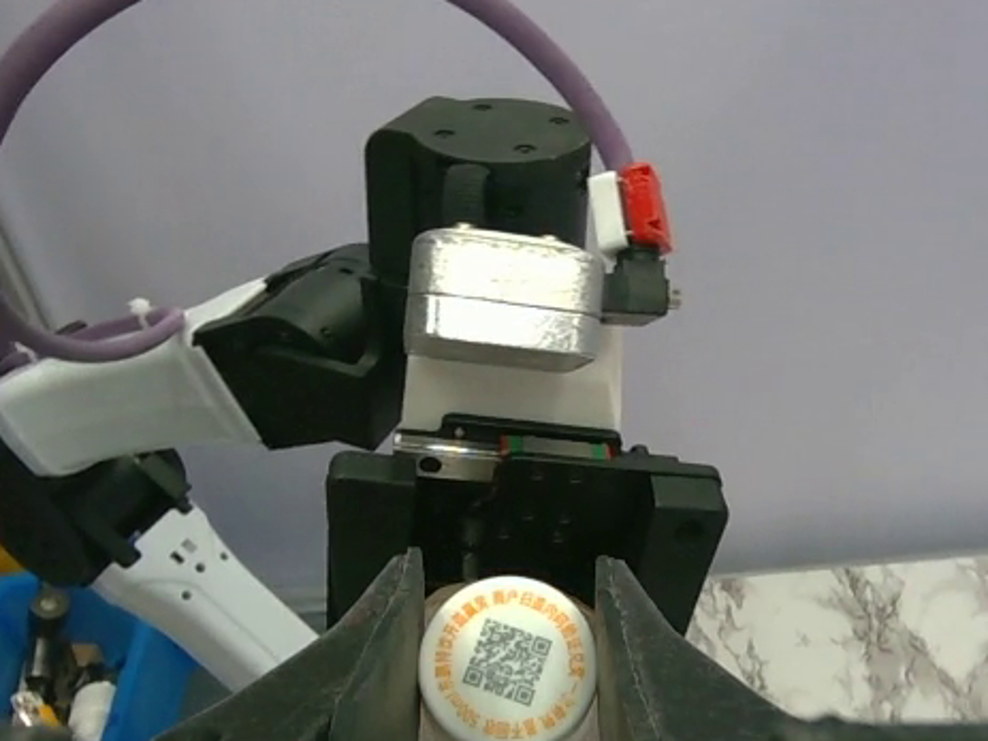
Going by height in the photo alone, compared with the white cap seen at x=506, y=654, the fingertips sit higher.
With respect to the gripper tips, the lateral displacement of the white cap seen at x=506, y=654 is 0.1 cm to the left.
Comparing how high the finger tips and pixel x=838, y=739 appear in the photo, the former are higher.
